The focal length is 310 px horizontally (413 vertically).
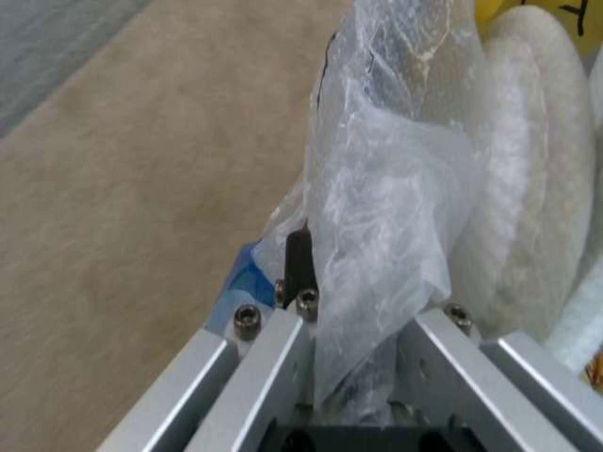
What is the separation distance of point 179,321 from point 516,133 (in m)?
0.36

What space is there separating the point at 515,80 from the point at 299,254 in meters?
0.11

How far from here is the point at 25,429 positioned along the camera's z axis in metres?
0.30

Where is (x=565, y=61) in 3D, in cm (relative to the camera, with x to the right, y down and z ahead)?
(10.8, -5.1, 12.5)

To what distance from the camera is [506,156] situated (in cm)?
13.0

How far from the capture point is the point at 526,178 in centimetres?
12.5

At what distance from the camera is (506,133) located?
0.430ft

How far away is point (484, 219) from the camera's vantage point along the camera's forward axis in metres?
0.13

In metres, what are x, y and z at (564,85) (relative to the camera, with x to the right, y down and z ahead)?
(0.107, -0.043, 0.124)

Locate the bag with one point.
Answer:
(389, 207)

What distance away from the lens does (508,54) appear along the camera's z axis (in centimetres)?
13.6

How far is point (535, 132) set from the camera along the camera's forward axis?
127 mm

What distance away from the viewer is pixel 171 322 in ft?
1.22
